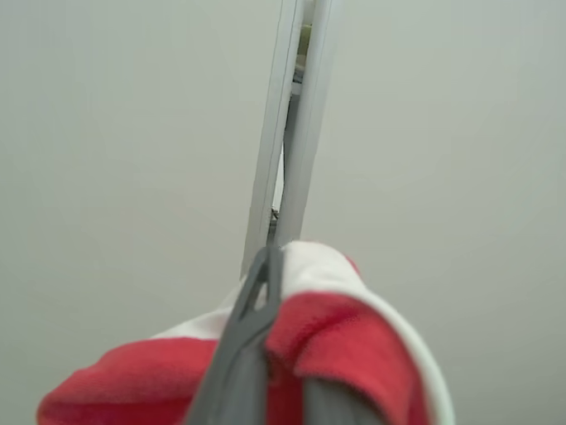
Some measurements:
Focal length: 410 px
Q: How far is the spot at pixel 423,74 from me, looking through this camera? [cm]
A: Approx. 60 cm.
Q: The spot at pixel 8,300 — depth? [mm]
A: Approx. 519 mm.
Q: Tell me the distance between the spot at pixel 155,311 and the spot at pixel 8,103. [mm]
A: Approx. 317 mm.
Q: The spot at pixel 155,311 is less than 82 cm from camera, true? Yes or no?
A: Yes.
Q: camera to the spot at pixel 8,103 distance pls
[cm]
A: Approx. 48 cm.
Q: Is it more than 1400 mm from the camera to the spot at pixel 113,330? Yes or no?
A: No.
